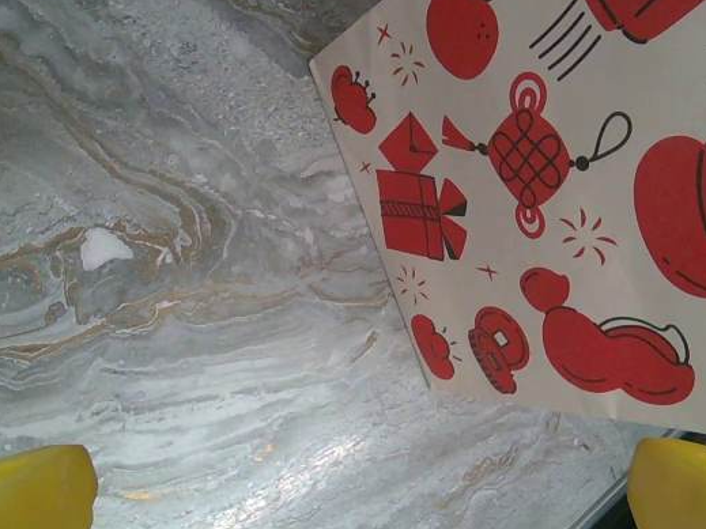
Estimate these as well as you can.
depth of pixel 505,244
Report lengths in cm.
24.2 centimeters
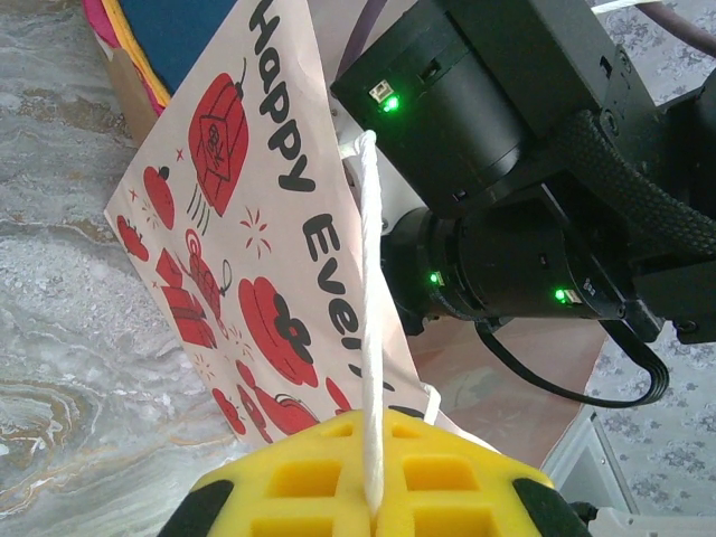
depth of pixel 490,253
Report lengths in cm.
16.1 centimeters
